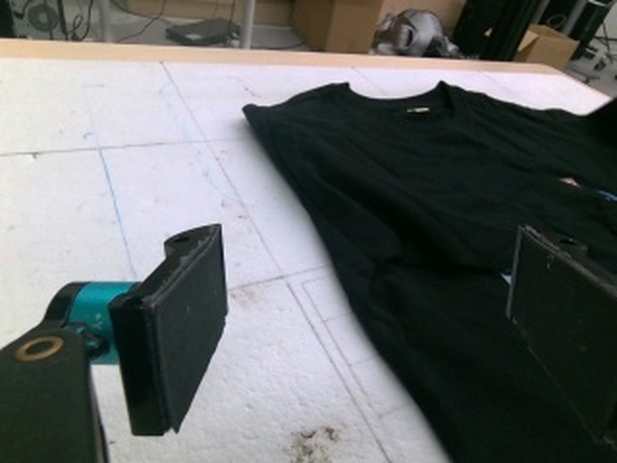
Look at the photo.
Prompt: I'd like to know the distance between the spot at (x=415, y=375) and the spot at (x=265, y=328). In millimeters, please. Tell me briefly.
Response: ~67 millimetres

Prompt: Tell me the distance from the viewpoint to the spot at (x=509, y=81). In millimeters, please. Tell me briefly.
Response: 540 millimetres.

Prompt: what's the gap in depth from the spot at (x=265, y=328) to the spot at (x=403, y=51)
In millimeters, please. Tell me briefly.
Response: Close to 2236 millimetres.

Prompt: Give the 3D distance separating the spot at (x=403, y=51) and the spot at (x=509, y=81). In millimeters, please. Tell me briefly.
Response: I'd say 2085 millimetres.

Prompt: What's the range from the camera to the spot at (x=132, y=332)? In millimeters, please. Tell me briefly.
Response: The camera is 68 millimetres from the spot at (x=132, y=332).

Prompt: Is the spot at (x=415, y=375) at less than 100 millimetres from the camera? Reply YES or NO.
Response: NO

